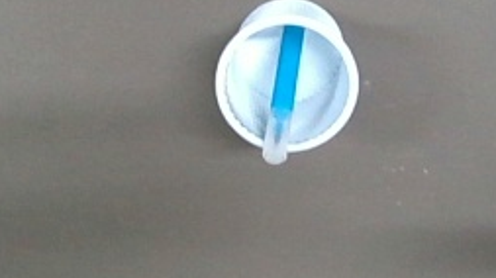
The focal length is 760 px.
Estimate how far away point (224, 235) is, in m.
0.62
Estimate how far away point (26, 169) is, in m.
0.61
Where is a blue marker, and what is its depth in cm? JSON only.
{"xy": [295, 36], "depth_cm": 51.6}
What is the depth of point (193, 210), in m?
0.61
